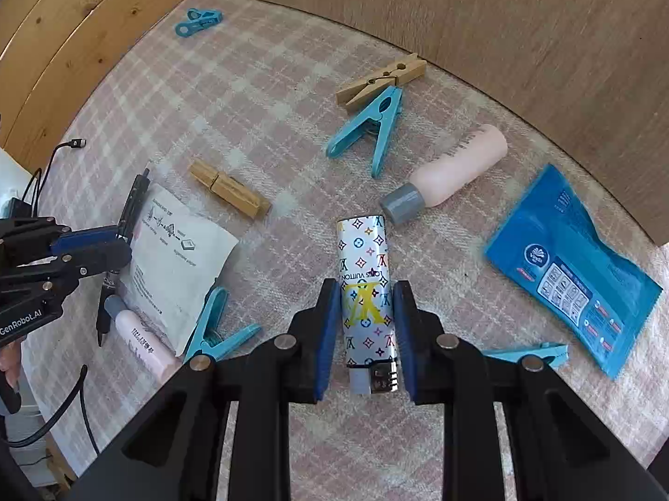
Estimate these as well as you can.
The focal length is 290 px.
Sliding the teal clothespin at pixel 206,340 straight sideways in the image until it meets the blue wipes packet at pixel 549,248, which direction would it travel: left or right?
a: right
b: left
a
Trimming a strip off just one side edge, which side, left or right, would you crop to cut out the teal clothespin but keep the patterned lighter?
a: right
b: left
b
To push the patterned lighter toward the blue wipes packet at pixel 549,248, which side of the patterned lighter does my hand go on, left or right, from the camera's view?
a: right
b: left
b
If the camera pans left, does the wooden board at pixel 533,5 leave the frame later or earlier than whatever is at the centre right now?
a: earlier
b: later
a
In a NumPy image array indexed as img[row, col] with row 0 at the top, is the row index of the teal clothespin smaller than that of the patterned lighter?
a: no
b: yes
a
